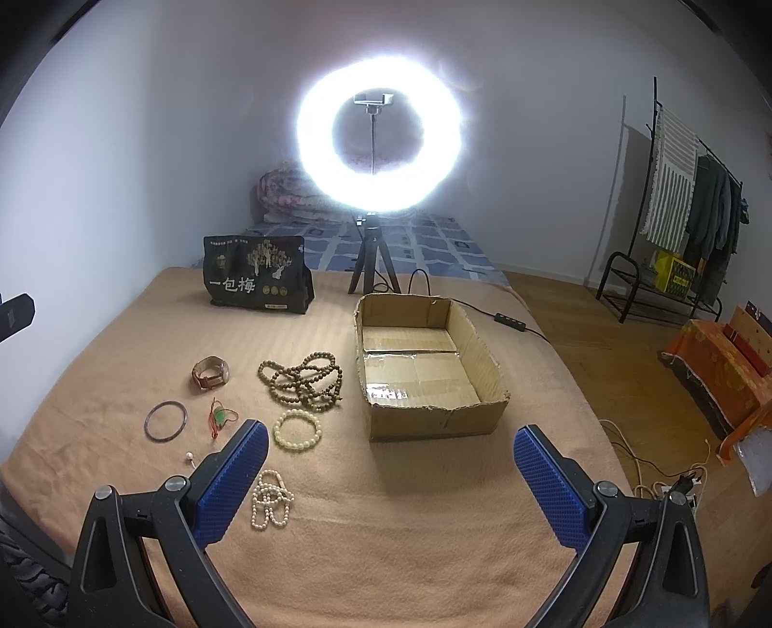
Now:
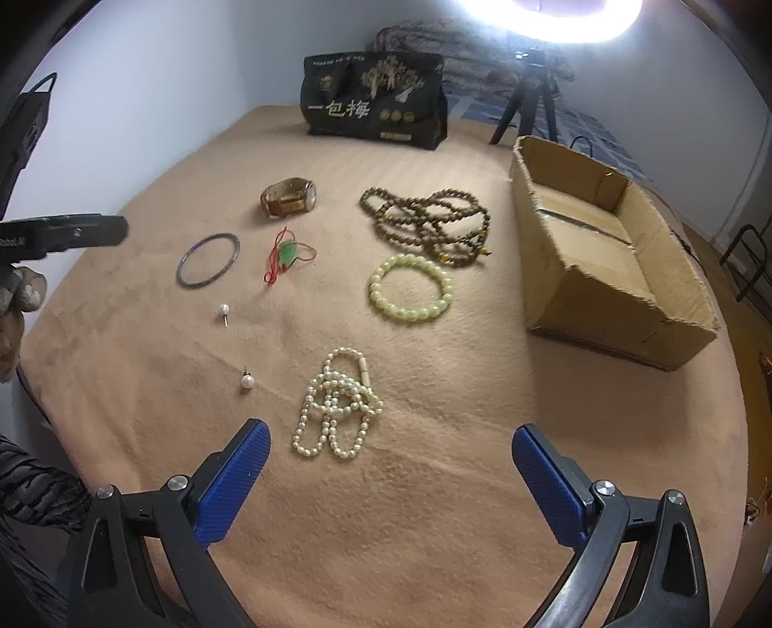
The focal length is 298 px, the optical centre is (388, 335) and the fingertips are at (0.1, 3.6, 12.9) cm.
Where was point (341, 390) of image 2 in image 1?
[271, 492]
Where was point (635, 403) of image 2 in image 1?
[458, 463]
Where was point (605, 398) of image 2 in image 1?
[431, 466]
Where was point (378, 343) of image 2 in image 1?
[284, 465]
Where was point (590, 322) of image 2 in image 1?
[402, 427]
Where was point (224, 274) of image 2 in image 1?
[181, 432]
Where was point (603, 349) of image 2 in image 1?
[424, 438]
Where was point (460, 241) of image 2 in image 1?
[323, 393]
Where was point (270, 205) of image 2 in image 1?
[200, 381]
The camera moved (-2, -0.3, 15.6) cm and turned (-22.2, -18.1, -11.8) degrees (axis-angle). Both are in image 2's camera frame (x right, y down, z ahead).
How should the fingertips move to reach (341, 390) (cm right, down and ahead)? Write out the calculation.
In image 1: (271, 492)
Lens distortion: too large to triangulate
Estimated depth ~ 16.8 cm
Right of the camera = (x - centre x) * depth / focal length = (341 - 388) * 16.8 / 298 = -2.6 cm
Down from the camera = (y - centre y) * depth / focal length = (390 - 335) * 16.8 / 298 = 3.1 cm
From the fingertips = (right, down, depth) - fingertips = (-2.6, 3.1, 16.8) - (0.1, 3.6, 12.9) = (-2.7, -0.5, 3.9) cm
Would the fingertips close on that exact spot? no
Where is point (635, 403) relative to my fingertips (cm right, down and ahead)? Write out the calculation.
In image 1: (458, 463)
Lens distortion: too large to triangulate
Estimated depth ~ 15.7 cm
Right of the camera ~ 18.0 cm
Down from the camera ~ 4.9 cm
From the fingertips = (right, down, depth) - fingertips = (18.0, 4.9, 15.7) - (0.1, 3.6, 12.9) = (17.9, 1.3, 2.8) cm
Would the fingertips close on that exact spot? no
